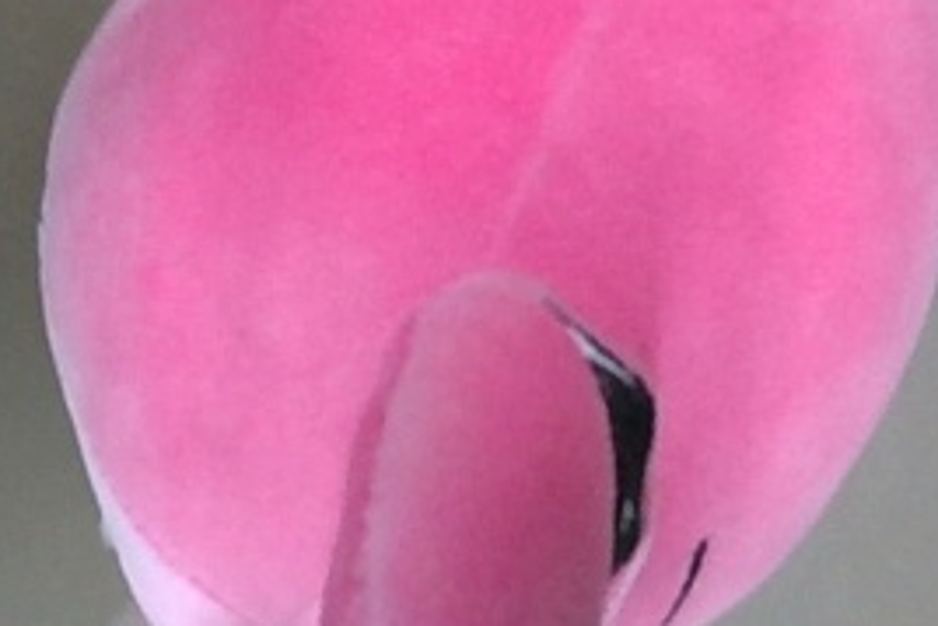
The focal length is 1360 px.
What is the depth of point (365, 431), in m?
0.147
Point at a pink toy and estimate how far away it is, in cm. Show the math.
Position in the image: (547, 54)
Opposite edges: (96, 39), (817, 509)
Apparent size = √((817 - 96)² + (509 - 39)²) = 861 px
Physical size ≈ 11.5 cm
Distance = focal length · physical size / apparent size = 1360 · 11.5 / 861 = 18.2 cm
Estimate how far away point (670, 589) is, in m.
0.163
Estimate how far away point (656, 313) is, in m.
0.161
